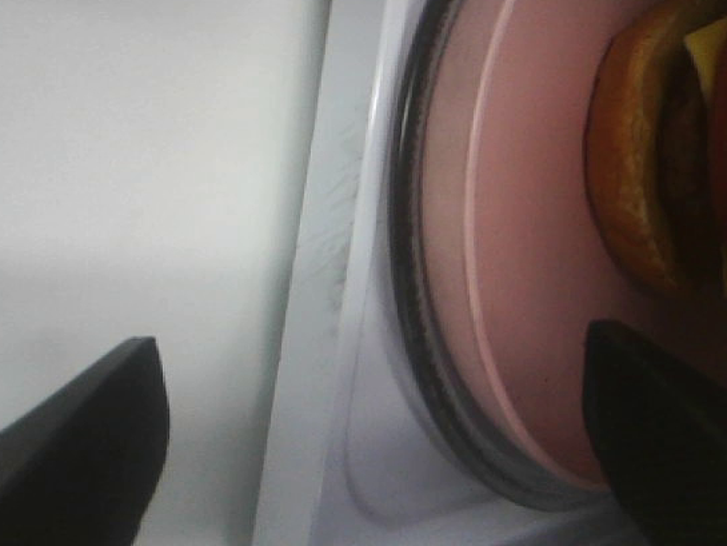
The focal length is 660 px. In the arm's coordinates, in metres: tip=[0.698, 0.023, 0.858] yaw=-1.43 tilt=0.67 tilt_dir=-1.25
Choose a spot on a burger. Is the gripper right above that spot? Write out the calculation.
Burger: pixel (690, 132)
Spot straight below the gripper: (146, 258)
Error right in the image ≈ 0.136 m
Error up in the image ≈ 0.037 m
Image right, in the arm's axes = (cos(yaw), sin(yaw)) = (cos(-1.43), sin(-1.43)) = (0.140, -0.990)
Image up, in the arm's axes = (-sin(yaw), cos(yaw)) = (0.990, 0.140)
Move = error right · image right + error up · image up = 0.136 · (0.140, -0.990) + 0.037 · (0.990, 0.140) = (0.056, -0.129) m
New position = tip + move = (0.698, 0.023) + (0.056, -0.129) = (0.754, -0.106) m
Length of the move = √(0.056² + (-0.129)²) = 0.141 m
Lined up (within 0.02 m)? 0.141 ≥ 0.02, so no
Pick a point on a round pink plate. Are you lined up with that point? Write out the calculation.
Round pink plate: pixel (520, 271)
Spot straight below the gripper: (146, 258)
Error right in the image ≈ 0.105 m
Error up in the image ≈ -0.011 m
Image right, in the arm's axes = (cos(yaw), sin(yaw)) = (cos(-1.43), sin(-1.43)) = (0.140, -0.990)
Image up, in the arm's axes = (-sin(yaw), cos(yaw)) = (0.990, 0.140)
Move = error right · image right + error up · image up = 0.105 · (0.140, -0.990) + (-0.011) · (0.990, 0.140) = (0.004, -0.105) m
New position = tip + move = (0.698, 0.023) + (0.004, -0.105) = (0.702, -0.082) m
Length of the move = √(0.004² + (-0.105)²) = 0.105 m
Lined up (within 0.02 m)? 0.105 ≥ 0.02, so no
